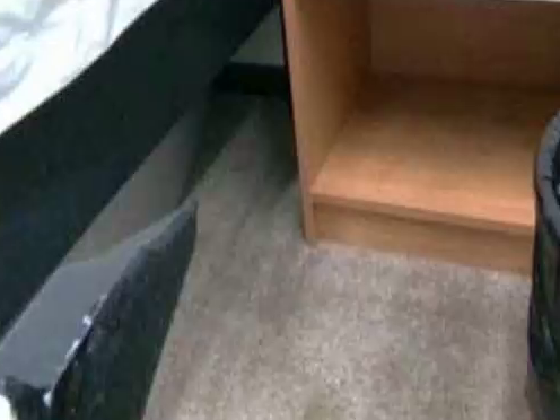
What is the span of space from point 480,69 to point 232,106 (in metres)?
0.45

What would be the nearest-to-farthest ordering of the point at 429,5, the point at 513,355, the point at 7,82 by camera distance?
the point at 7,82
the point at 513,355
the point at 429,5

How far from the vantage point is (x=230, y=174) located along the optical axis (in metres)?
0.91

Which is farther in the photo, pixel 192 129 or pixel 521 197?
pixel 192 129

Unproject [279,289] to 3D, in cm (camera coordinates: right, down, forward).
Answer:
(0.2, 7.9, 73.1)

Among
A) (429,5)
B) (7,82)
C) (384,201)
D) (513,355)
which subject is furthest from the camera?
(429,5)

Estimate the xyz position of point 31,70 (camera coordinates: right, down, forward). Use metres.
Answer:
(-0.156, -0.066, 0.382)

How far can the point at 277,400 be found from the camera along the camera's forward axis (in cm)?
61.5

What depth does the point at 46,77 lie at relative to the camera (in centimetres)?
39.5

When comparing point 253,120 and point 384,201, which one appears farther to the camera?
point 253,120

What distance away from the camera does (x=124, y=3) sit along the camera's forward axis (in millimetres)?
447

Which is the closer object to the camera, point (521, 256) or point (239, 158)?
point (521, 256)

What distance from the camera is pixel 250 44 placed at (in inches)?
41.20

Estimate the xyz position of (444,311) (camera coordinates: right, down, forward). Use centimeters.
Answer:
(20.8, 9.6, 67.4)

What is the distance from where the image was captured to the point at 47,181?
461mm

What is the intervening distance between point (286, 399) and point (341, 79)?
37.7cm

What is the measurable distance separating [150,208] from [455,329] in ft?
1.34

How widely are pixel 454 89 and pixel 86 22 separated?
638 mm

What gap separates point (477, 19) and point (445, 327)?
1.346ft

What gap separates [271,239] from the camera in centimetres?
79.7

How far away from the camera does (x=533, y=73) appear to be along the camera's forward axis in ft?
2.80

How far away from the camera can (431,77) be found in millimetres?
930

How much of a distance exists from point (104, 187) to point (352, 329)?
1.022ft
